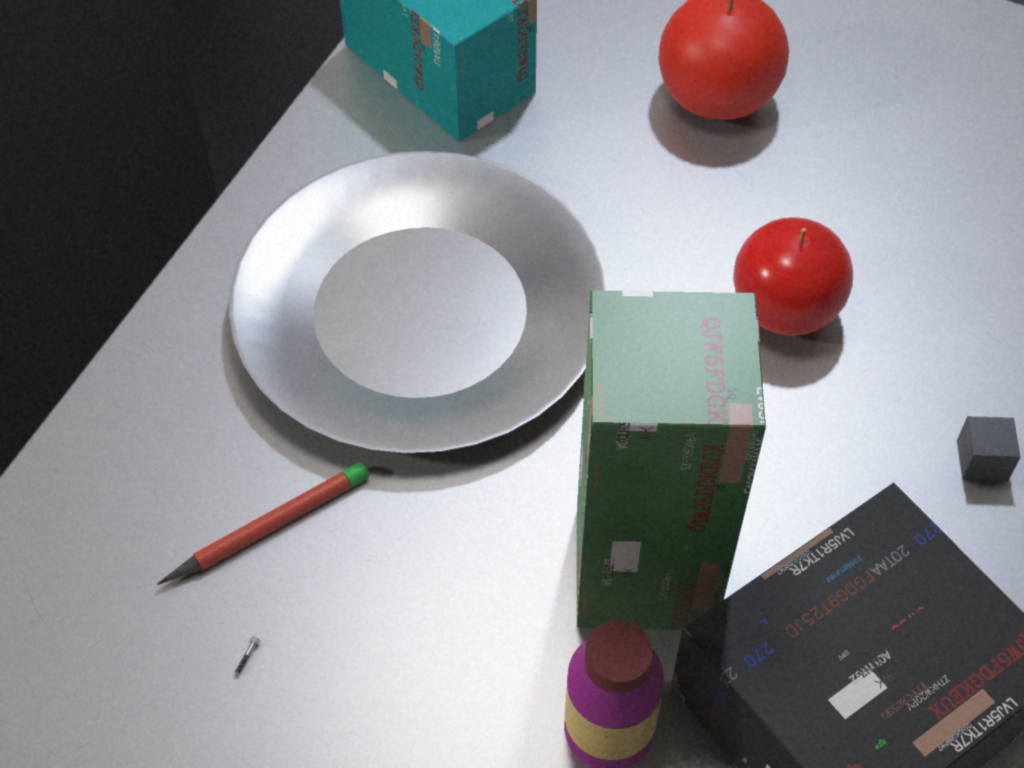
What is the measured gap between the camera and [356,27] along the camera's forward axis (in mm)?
1013

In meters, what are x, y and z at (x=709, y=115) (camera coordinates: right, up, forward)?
(0.124, 0.168, 0.979)

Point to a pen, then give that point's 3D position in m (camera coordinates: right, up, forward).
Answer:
(270, 521), at (-0.128, -0.073, 0.829)

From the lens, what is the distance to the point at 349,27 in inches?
40.20

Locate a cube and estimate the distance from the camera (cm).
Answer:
(988, 448), 83.5 cm

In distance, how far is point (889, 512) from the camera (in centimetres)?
76.3

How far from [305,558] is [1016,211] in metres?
0.482

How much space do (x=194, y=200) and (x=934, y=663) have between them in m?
1.169

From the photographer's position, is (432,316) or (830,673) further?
(432,316)

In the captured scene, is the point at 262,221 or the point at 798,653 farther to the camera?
the point at 262,221

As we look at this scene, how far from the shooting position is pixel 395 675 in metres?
0.790

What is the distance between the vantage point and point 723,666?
0.718 metres

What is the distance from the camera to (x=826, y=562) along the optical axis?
747mm

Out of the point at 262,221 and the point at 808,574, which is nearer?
the point at 808,574

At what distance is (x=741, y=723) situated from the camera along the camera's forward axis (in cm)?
72.7

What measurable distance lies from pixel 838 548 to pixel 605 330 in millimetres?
175

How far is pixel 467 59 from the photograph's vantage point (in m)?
0.941

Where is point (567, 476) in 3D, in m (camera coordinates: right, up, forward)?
(0.030, -0.051, 0.855)

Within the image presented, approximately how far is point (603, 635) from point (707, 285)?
0.293m
